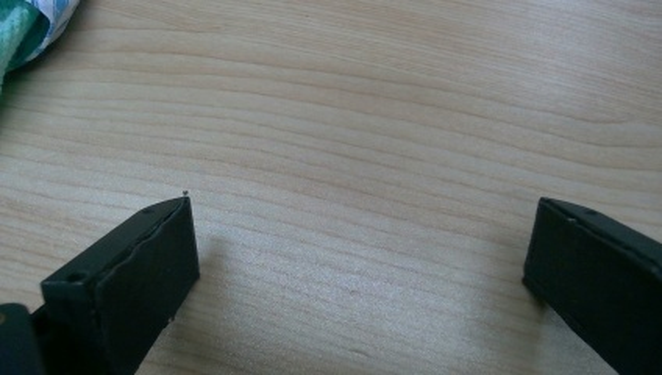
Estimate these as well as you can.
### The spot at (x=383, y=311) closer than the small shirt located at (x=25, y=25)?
yes

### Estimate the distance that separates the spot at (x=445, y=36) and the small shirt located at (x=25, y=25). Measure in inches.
6.1 inches

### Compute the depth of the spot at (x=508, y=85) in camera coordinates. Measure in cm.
12.5 centimetres

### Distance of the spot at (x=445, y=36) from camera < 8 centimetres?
no

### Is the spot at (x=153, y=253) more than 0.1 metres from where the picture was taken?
no

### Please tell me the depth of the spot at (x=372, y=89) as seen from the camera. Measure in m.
0.124 metres

